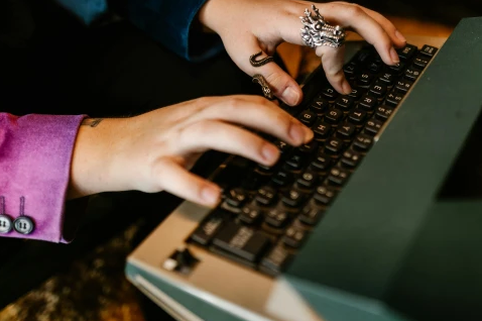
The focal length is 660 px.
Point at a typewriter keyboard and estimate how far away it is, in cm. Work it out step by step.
Pixel: (311, 168)
Edge pixels: (224, 254), (413, 46)
Size in pixels = √((413 - 224)² + (254 - 46)²) = 281 px
Real size ≈ 21.6 cm
Distance = focal length × real size / size in pixels = 660 × 21.6 / 281 = 50.7 cm
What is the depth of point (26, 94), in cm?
70.7
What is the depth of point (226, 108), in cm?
52.1
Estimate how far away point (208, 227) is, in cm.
47.3
